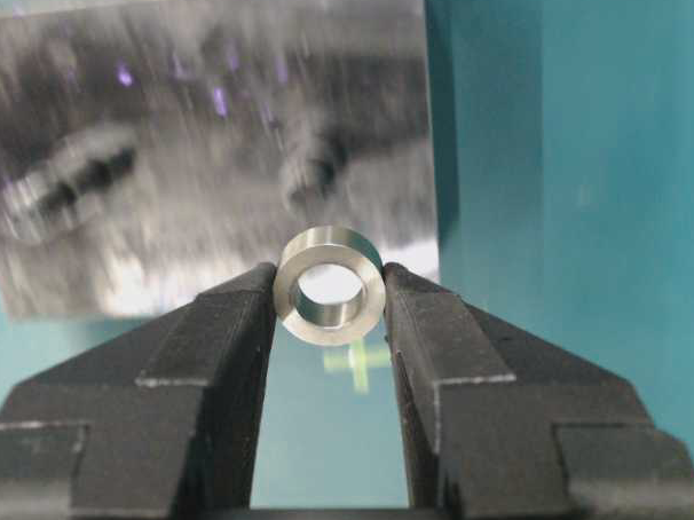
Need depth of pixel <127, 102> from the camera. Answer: around 225 millimeters
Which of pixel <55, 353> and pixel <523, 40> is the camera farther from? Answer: pixel <55, 353>
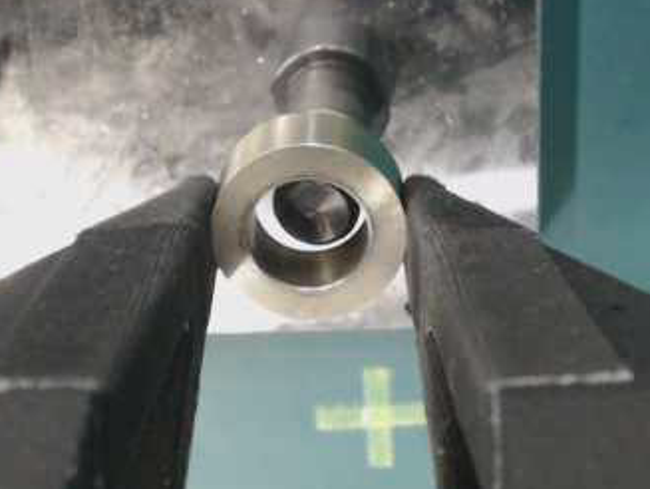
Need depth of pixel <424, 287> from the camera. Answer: around 141 millimeters
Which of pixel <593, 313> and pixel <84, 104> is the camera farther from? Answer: pixel <84, 104>
